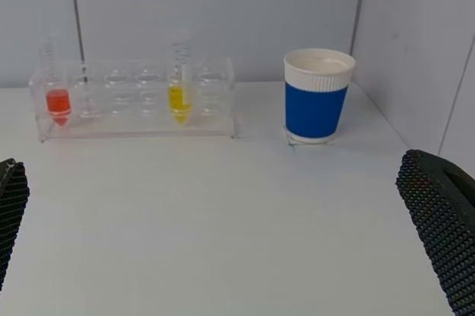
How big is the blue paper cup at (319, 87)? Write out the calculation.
Real span ≈ 10.8 cm
Endpoints: (319, 49), (319, 142)
Span in the image = 142 - 49 = 93 px
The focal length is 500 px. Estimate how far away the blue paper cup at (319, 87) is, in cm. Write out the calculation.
Distance from the camera = focal length * real span / span in the image = 500 * 10.8 / 93 = 58.1 cm
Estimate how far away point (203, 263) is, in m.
0.41
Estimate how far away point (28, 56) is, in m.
0.73
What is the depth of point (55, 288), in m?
0.40
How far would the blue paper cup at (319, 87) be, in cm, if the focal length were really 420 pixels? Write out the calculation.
Distance from the camera = focal length * real span / span in the image = 420 * 10.8 / 93 = 48.8 cm
